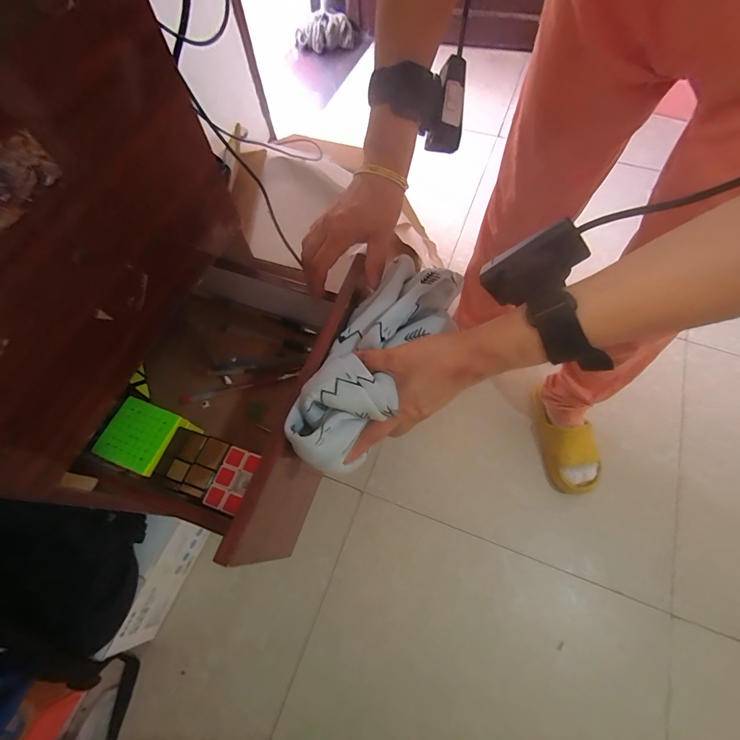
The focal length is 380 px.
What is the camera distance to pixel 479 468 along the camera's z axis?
79.7cm

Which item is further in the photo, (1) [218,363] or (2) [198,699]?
(2) [198,699]

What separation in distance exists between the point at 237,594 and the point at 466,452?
53.3 centimetres

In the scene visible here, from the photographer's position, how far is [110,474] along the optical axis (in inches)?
13.26

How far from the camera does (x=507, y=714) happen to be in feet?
2.136

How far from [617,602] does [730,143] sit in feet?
2.433

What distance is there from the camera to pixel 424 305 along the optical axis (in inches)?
13.43

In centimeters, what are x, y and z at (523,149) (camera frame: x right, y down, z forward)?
(18.7, -26.9, 45.9)

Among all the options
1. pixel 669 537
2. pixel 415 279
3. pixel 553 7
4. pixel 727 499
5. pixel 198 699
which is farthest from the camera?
pixel 727 499

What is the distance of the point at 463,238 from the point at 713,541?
90.7 centimetres

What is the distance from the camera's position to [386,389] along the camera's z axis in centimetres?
27.9

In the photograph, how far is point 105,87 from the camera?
0.702 feet

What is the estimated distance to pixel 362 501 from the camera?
78.1cm

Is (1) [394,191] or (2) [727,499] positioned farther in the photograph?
(2) [727,499]

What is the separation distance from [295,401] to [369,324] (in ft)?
0.296

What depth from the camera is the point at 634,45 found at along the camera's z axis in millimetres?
352

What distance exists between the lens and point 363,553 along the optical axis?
74.7 cm

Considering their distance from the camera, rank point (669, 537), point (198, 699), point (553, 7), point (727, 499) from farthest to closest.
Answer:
point (727, 499)
point (669, 537)
point (198, 699)
point (553, 7)

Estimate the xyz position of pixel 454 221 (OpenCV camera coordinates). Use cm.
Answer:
(24.5, -43.3, 109.8)

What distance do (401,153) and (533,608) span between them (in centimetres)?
79.0

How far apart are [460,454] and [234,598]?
528 millimetres

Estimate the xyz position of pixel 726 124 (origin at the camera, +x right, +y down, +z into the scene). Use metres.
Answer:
(0.336, -0.231, 0.355)
